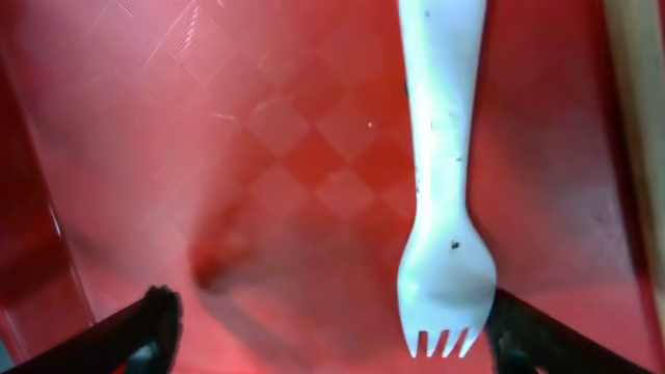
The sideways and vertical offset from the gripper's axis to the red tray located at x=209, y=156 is 3.1 cm left and 4.1 cm up.
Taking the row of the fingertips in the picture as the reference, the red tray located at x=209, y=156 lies above it.
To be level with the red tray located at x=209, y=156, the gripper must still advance 1.1 cm.
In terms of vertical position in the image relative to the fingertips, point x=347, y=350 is further down.
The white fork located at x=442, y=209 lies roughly 4.1 cm from the fingertips.
